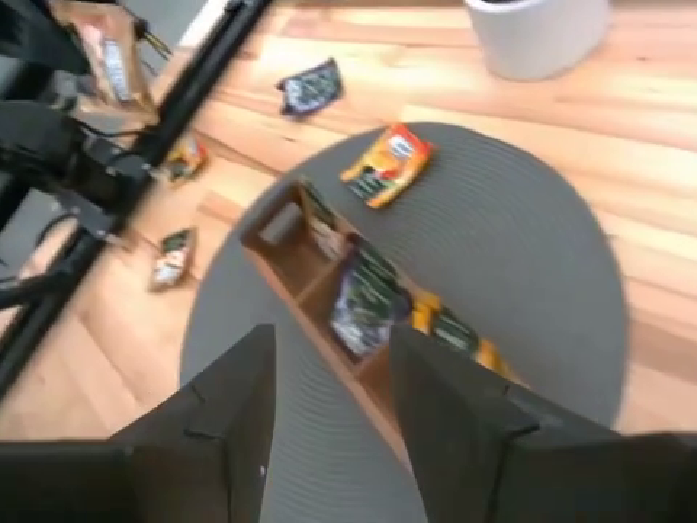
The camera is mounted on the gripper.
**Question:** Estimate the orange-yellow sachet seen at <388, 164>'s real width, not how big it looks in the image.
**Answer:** Around 0.071 m.

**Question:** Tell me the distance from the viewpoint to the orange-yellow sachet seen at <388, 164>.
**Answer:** Around 0.419 m.

